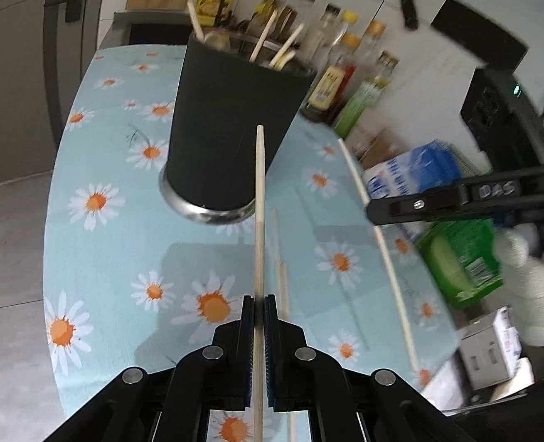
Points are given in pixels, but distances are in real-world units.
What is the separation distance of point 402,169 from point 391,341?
10.09 inches

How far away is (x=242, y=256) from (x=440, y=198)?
0.181 meters

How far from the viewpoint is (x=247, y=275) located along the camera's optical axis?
0.236 metres

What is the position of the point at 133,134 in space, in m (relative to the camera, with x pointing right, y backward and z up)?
(-0.183, -0.295, 0.120)

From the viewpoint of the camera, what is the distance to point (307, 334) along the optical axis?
22.0 cm

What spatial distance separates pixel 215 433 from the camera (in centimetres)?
13.9

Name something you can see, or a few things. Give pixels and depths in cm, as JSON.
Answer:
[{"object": "black holder", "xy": [230, 128], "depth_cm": 18.1}, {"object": "daisy cloth", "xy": [114, 253], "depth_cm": 19.6}, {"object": "wooden chopstick", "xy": [259, 211], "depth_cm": 13.8}]

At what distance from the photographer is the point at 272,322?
9.5cm

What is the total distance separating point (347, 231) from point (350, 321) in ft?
0.404

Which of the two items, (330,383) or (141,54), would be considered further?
(141,54)

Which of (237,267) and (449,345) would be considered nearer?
(237,267)

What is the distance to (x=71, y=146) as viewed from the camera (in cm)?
24.4

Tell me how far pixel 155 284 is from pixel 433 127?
47.2 cm

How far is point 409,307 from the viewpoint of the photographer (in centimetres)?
28.7

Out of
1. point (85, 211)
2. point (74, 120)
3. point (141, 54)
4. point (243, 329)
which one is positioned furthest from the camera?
point (141, 54)

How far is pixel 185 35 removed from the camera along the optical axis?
787 millimetres

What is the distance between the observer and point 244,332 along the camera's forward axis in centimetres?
8.9

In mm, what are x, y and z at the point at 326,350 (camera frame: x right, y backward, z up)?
(52, -216, -120)
